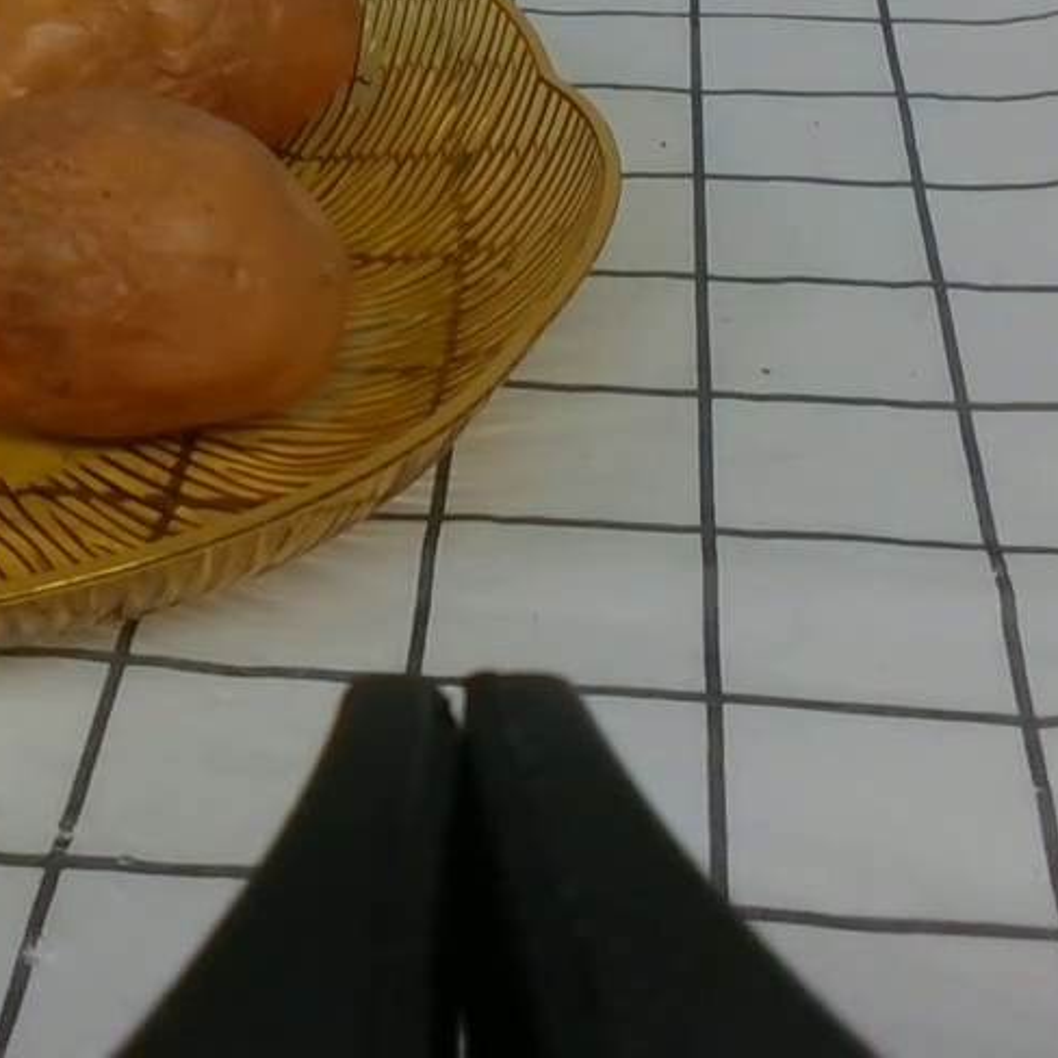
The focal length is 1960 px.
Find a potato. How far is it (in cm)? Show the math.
Location: (87, 252)
Edges: (93, 89), (93, 439)
Size in the image = 439 - 89 = 350 px
Actual size ≈ 6.1 cm
Distance = focal length * actual size / size in the image = 1960 * 6.1 / 350 = 34.2 cm
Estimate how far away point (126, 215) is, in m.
0.33
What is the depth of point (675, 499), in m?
0.35
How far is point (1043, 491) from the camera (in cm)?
35.0
